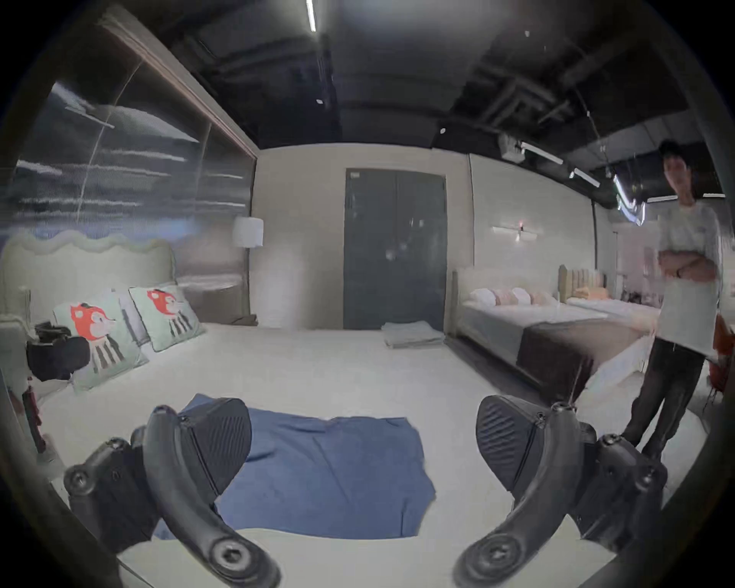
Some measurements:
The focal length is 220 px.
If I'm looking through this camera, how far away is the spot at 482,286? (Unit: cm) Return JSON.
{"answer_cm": 271.1}
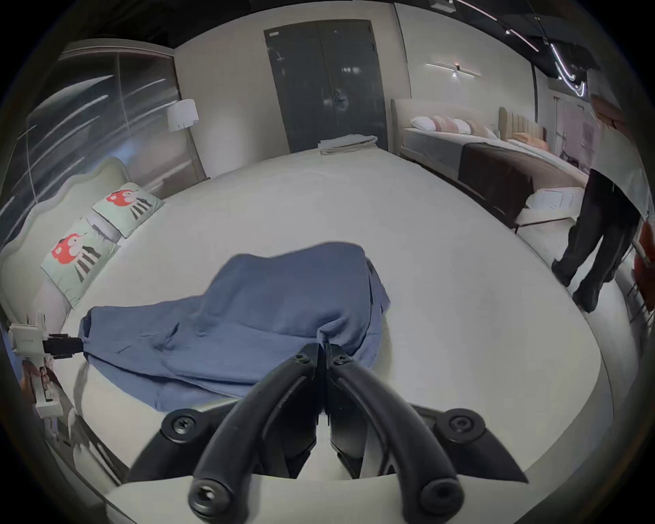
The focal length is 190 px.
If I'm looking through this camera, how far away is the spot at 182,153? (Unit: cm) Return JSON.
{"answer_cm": 181.6}
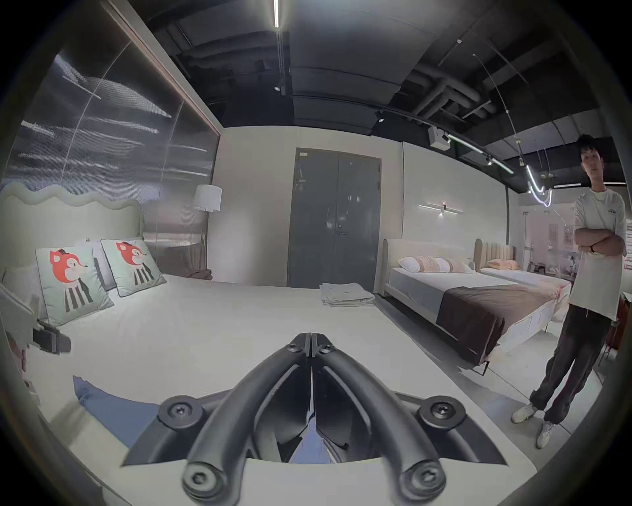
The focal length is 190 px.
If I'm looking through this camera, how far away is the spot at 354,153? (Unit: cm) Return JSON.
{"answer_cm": 280.6}
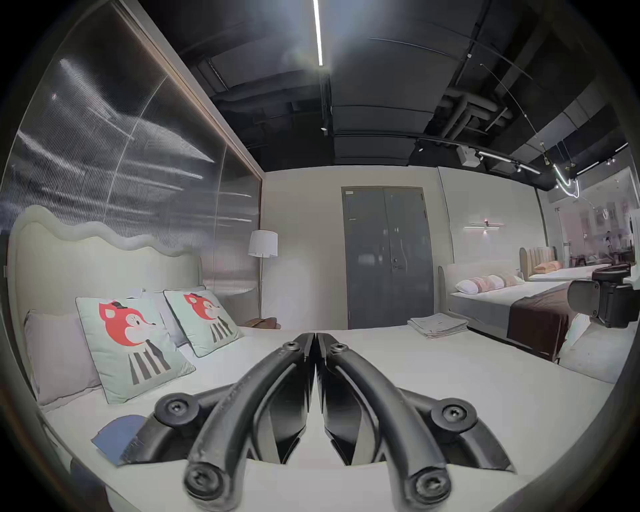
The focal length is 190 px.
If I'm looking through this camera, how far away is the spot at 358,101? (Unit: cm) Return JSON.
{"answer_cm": 165.7}
